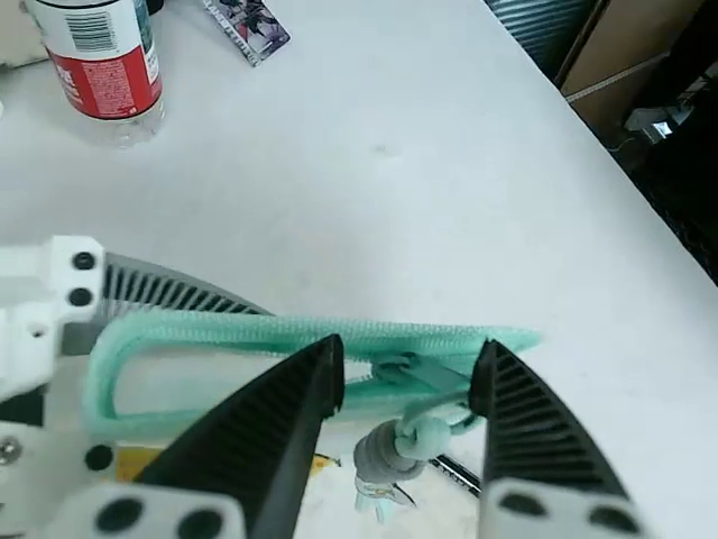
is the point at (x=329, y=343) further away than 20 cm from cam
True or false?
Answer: False.
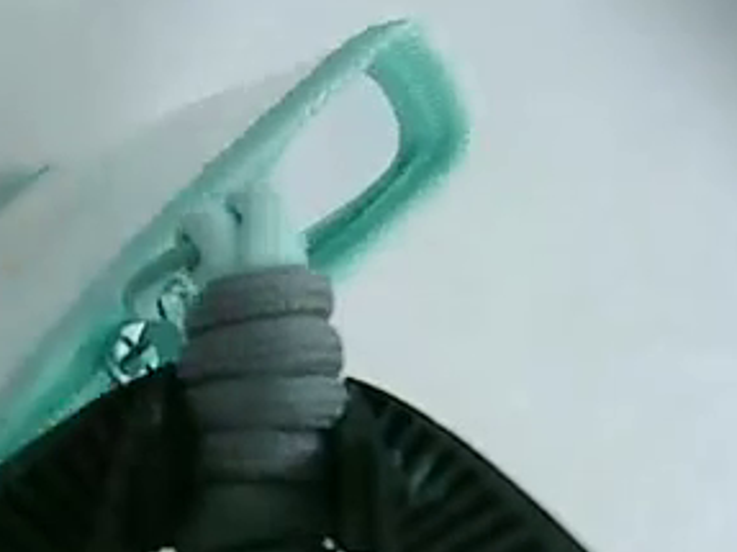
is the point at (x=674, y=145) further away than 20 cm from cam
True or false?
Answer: True.
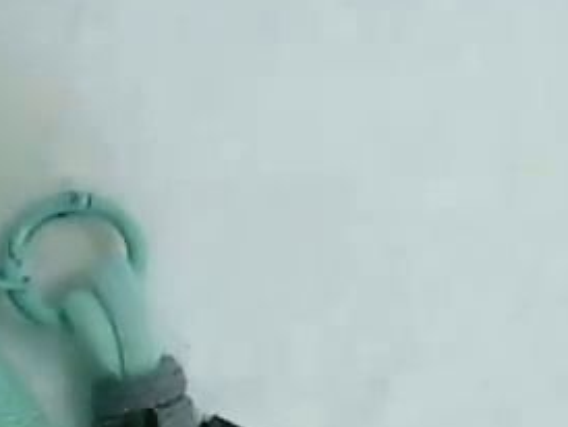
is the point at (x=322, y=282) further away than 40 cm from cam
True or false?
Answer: False.
